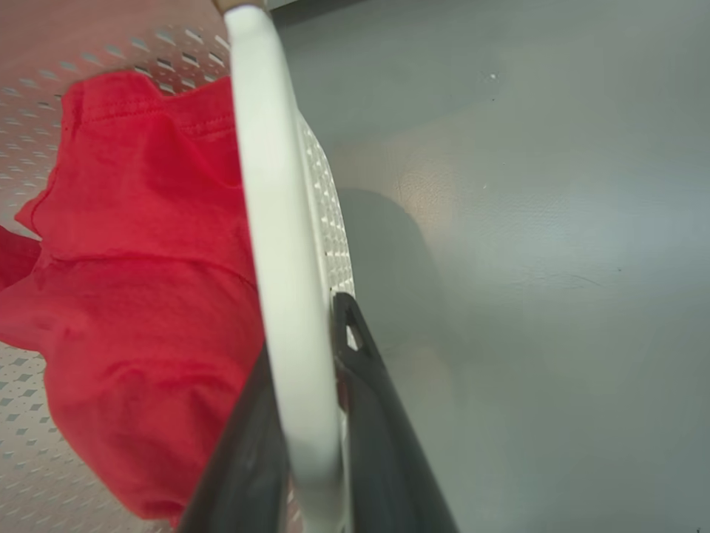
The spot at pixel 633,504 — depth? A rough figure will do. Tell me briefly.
Looks like 7 inches.
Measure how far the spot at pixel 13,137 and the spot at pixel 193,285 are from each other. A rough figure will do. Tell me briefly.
Best guess: 6 inches.
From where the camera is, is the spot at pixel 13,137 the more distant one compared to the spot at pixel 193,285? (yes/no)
Yes.
